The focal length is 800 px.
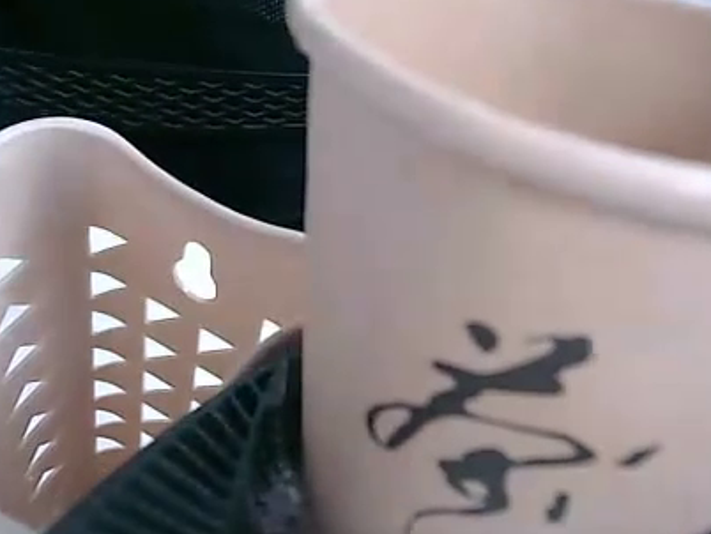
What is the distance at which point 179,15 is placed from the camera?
54.6 centimetres

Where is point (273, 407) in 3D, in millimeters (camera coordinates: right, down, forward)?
(-12, 20, 116)

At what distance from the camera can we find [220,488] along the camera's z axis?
100 millimetres

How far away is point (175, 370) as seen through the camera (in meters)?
0.222

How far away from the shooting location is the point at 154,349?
0.220 metres

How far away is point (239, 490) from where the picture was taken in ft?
0.330

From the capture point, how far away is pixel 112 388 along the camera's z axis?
23.4 cm

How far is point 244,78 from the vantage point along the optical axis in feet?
1.809

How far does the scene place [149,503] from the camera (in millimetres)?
96

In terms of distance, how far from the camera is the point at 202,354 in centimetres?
21.5
